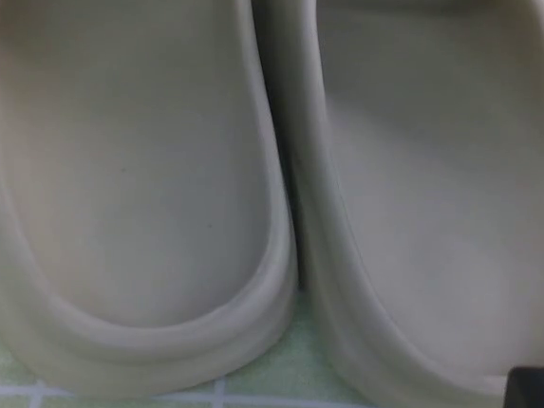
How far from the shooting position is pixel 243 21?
315 millimetres

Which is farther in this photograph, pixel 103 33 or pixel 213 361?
pixel 103 33

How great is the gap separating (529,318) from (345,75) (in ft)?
0.40

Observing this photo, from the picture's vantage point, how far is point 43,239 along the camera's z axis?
0.28 meters

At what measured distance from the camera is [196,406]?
273 millimetres

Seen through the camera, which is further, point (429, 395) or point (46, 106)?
point (46, 106)

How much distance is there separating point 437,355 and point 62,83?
0.571 feet

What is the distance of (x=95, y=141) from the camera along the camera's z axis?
0.32 m

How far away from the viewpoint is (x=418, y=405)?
25.9 centimetres

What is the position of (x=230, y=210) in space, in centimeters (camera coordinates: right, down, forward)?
(-1.4, 0.2, 29.4)

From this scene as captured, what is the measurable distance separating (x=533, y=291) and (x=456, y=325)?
0.03 metres

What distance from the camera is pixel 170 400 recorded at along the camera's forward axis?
0.27 m

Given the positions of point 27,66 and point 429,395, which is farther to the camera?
point 27,66

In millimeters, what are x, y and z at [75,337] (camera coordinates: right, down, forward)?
(-55, 37, 242)

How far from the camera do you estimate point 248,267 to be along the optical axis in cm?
27.6

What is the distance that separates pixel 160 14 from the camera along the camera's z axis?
1.159ft

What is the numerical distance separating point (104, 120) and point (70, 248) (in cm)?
6.1

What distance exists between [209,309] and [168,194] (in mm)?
53

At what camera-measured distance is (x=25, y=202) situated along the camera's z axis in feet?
0.96

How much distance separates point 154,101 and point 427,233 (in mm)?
115

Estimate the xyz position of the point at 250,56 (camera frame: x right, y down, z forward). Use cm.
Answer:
(-0.8, -5.3, 30.7)
